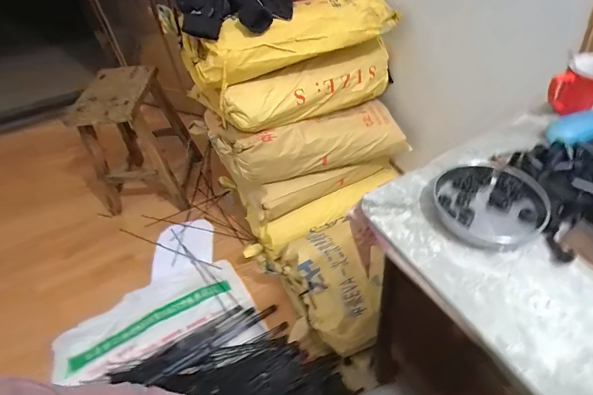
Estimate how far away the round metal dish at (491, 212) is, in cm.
48.1
